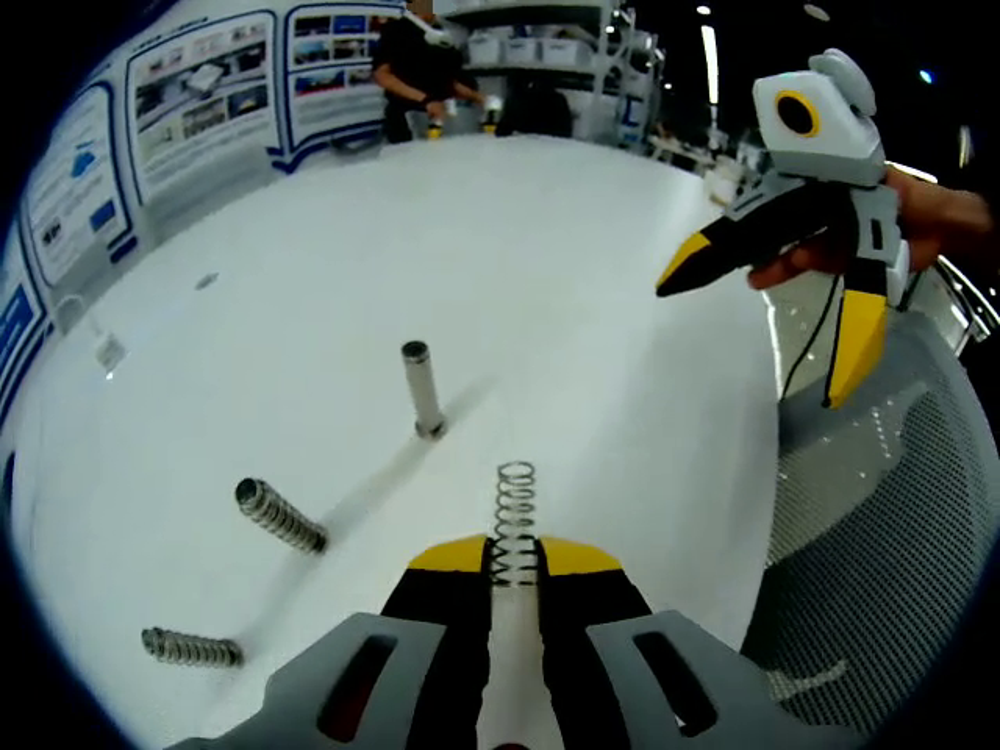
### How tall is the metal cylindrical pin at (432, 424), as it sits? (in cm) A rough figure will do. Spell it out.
Six centimetres.

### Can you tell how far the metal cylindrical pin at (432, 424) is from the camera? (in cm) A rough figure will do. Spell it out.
Sixteen centimetres.

